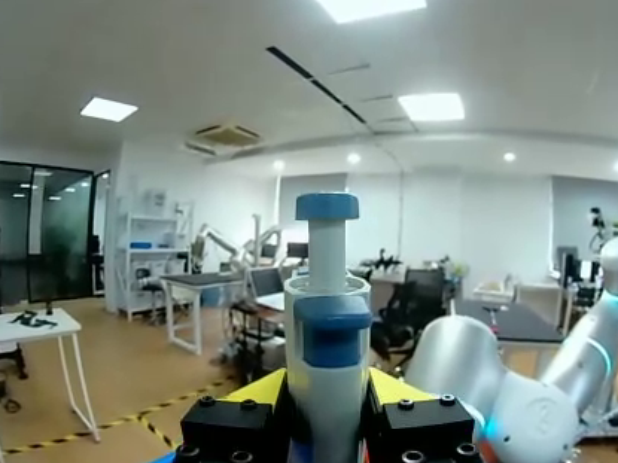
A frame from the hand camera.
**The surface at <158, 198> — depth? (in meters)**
4.52 m

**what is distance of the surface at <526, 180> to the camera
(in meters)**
4.20 m

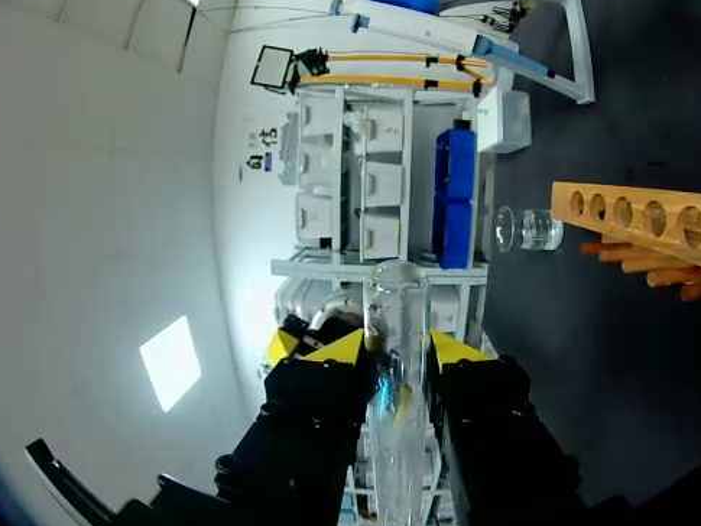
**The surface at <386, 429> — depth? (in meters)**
0.15 m

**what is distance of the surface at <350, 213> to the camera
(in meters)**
2.29 m

